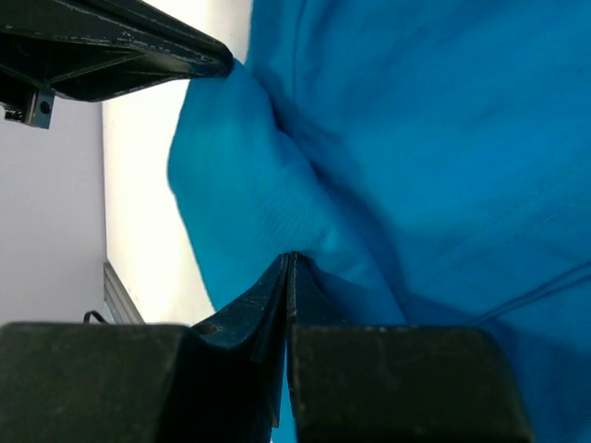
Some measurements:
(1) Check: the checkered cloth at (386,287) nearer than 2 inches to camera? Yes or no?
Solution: No checkered cloth visible.
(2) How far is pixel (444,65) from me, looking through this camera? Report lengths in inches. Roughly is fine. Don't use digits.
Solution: Four inches.
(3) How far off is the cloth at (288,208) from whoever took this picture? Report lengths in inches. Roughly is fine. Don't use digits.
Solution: Six inches.
